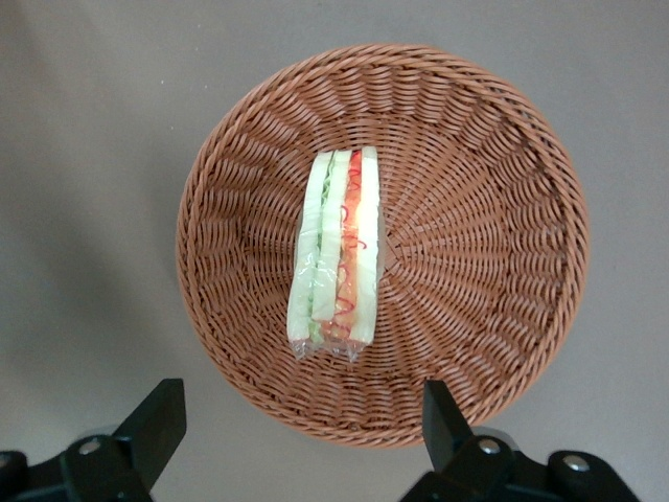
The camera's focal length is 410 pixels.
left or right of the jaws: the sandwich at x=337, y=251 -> Right.
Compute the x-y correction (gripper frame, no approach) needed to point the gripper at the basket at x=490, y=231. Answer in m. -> 0.134 m right, 0.045 m up.
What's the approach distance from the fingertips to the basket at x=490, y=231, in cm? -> 16.5 cm.
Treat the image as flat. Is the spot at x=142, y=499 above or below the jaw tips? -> Below.
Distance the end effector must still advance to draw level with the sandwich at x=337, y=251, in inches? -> 3.6 in.
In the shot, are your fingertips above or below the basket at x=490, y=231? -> Below.
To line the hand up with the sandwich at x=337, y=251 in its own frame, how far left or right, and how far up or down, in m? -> 0.012 m right, 0.041 m up.
